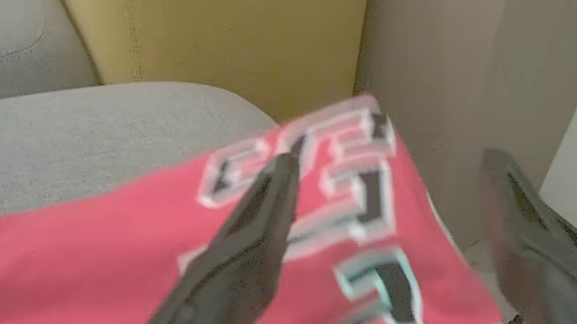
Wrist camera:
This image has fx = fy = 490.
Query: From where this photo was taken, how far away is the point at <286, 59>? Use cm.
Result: 56.7 centimeters
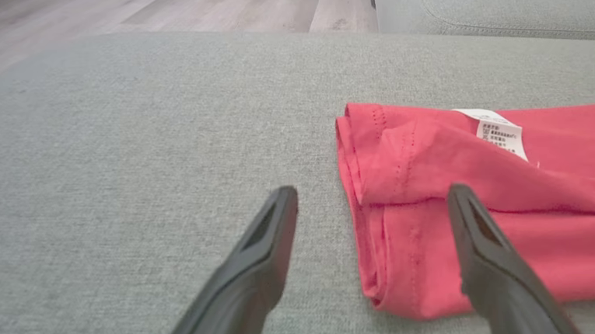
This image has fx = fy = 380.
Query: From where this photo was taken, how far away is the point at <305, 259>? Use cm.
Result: 16.0 centimeters
